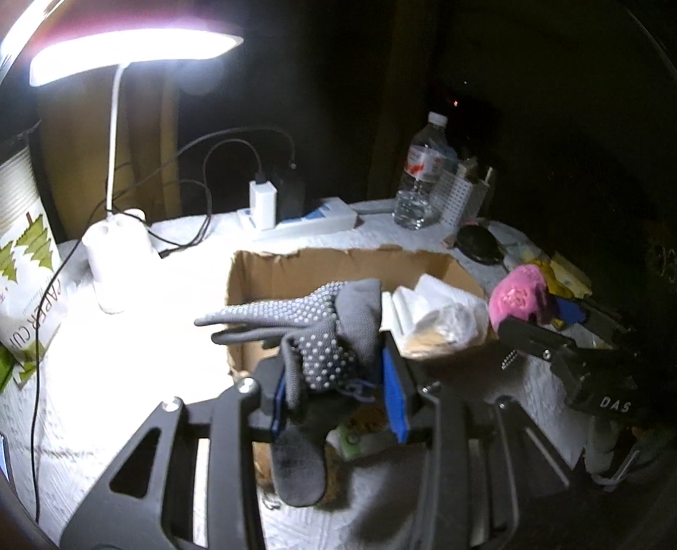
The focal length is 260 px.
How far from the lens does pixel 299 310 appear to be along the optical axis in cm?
11.0

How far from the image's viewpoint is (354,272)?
28.7 centimetres

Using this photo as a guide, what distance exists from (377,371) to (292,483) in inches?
2.48

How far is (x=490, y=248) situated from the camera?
41.7cm

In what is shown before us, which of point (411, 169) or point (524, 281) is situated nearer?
point (524, 281)

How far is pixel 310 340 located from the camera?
10.3 centimetres

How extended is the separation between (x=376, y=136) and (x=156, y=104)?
80.4cm

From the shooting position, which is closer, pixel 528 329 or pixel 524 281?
pixel 528 329

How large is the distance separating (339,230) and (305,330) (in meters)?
0.333

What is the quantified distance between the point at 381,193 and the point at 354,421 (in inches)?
42.35

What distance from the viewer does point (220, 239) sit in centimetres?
35.2

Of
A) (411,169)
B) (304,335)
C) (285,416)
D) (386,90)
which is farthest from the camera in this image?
(386,90)

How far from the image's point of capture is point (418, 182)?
0.416 metres

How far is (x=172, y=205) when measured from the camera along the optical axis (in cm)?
45.3

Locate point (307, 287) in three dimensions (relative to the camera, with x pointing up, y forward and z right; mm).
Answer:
(-15, 282, -31)

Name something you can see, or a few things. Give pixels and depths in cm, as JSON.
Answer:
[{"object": "cardboard box", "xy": [271, 271], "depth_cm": 25.8}]

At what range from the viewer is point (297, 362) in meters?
0.098

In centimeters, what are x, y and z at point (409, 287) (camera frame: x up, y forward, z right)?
(-1.9, 32.4, 9.4)
